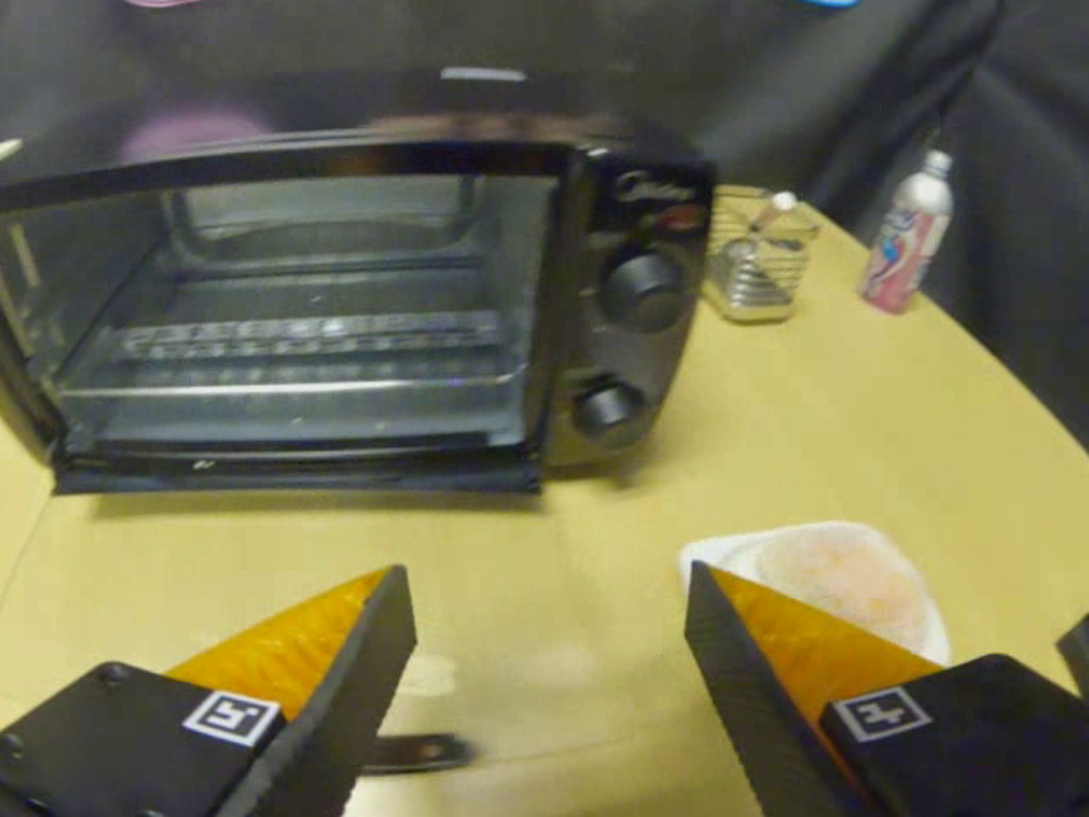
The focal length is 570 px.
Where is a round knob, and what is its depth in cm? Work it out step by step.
Position in the image: (640, 294)
Endpoints: (599, 291), (684, 291)
Size in the image = 684 - 599 = 85 px
Physical size ≈ 3.2 cm
Distance = focal length · physical size / size in the image = 570 · 3.2 / 85 = 21.5 cm
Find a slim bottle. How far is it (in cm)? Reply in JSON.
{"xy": [918, 215], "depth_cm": 47.3}
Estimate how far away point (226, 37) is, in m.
0.475
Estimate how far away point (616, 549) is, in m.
0.261
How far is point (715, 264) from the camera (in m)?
0.497
